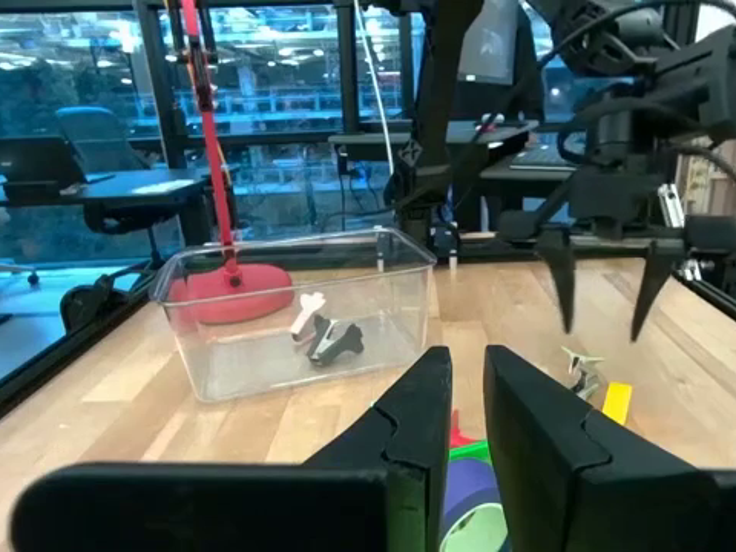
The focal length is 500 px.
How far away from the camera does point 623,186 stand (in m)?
0.34

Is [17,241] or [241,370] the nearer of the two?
[241,370]

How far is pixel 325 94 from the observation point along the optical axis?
3.34 metres

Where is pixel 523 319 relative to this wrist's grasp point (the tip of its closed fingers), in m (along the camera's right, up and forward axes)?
(0.158, -0.030, 0.449)

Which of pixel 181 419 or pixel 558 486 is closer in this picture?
pixel 558 486

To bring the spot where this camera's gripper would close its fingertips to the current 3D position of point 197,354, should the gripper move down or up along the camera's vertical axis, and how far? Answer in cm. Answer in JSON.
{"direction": "down", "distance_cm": 4.4}

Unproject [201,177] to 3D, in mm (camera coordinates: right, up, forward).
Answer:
(-698, 419, 2187)

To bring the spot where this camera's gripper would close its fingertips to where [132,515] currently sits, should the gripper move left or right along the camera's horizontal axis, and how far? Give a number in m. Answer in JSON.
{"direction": "left", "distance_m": 0.038}

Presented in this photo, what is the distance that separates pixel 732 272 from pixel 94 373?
33.95 inches

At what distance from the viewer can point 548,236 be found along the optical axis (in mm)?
409

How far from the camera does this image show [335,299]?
43.1 cm

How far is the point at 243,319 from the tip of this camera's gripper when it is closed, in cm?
33.4

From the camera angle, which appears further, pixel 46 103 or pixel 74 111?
pixel 46 103

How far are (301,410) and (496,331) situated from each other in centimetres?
23.0

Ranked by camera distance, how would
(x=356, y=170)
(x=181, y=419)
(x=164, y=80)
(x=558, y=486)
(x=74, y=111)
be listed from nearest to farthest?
1. (x=558, y=486)
2. (x=181, y=419)
3. (x=356, y=170)
4. (x=74, y=111)
5. (x=164, y=80)

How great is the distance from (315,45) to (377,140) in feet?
7.52

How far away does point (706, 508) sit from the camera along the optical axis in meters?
0.03

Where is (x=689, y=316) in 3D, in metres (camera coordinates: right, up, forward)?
(0.368, -0.047, 0.531)

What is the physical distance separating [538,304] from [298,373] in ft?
1.02

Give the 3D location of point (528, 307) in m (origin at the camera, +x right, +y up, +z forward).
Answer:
(0.196, -0.038, 0.588)

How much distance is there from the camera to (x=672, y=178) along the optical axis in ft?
2.30

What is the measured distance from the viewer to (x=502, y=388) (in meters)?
0.09

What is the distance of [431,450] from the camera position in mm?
62

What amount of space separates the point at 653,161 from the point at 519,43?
1.29 m

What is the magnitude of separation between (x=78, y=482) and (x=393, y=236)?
51.7 cm

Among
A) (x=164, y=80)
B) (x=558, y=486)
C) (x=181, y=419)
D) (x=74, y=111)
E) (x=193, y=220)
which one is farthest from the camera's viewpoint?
(x=164, y=80)

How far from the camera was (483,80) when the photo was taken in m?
1.34
